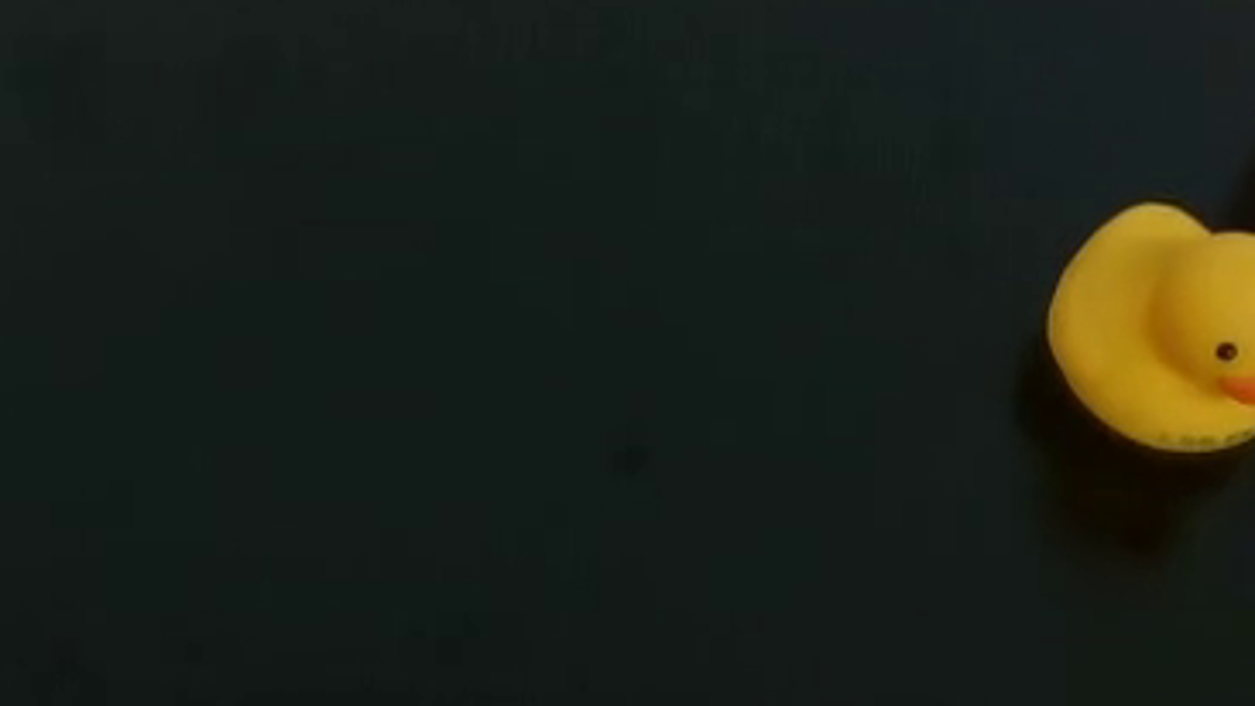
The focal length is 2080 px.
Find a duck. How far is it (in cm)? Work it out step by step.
Position in the image: (1184, 323)
Edge pixels: (1138, 444), (1210, 229)
Span in pixels = sqrt((1210 - 1138)^2 + (444 - 229)^2) = 227 px
Actual span: about 4.9 cm
Distance = focal length * actual span / span in pixels = 2080 * 4.9 / 227 = 44.9 cm
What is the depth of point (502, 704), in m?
0.415
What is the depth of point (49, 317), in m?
0.465
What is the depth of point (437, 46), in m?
0.523
